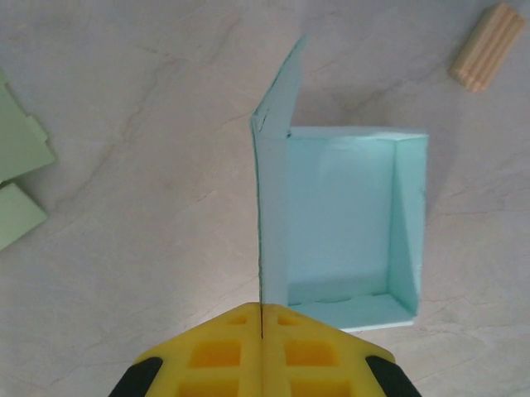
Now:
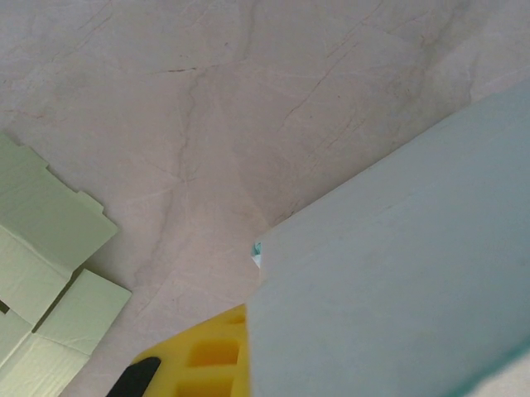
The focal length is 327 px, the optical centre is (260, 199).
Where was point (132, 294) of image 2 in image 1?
[48, 217]
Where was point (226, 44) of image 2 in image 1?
[199, 46]
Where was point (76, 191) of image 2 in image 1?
[27, 115]
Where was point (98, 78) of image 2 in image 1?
[80, 27]
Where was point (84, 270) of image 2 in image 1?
[12, 184]
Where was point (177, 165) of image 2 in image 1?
[125, 126]
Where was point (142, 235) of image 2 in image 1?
[75, 172]
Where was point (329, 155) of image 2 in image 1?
[248, 163]
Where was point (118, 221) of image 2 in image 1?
[56, 153]
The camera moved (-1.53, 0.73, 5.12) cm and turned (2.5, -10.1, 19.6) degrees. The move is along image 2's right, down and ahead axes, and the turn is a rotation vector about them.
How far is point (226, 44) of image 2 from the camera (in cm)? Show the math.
Match in image 1: (199, 46)
Lens distortion: small
With the camera's turn undone = (199, 46) rotated by (-2.5, 10.1, -19.6) degrees = (214, 85)
Shift in y = 85 - 44 = 41 px
Pixels from centre = 85 - 199 = -114 px
Depth = (focal length * move down - pixels from centre * move ahead) / shift = (327 * 0.73 - (-114) * 5.12) / 41 = (238.71 - (-583.68)) / 41 = 822.39 / 41 = 20.1 cm
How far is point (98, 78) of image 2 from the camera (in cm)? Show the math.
Match in image 1: (80, 27)
Lens distortion: small
With the camera's turn undone = (80, 27) rotated by (-2.5, 10.1, -19.6) degrees = (112, 112)
Shift in y = 112 - 78 = 34 px
Pixels from centre = 112 - 199 = -87 px
Depth = (focal length * move down - pixels from centre * move ahead) / shift = (327 * 0.73 - (-87) * 5.12) / 34 = (238.71 - (-445.44)) / 34 = 684.15 / 34 = 20.1 cm
